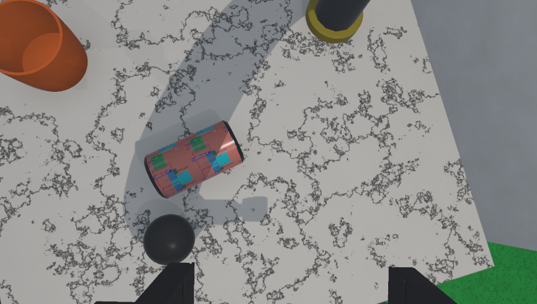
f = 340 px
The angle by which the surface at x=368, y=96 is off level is 0 deg.
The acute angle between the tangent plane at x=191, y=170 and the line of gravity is 63 deg.
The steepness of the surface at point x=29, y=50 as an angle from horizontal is 1 deg.
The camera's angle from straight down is 9 deg.
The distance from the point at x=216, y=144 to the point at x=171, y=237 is 0.13 m.
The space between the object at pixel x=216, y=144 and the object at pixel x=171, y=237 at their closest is 0.02 m.
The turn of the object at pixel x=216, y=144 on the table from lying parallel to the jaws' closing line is 28 deg.
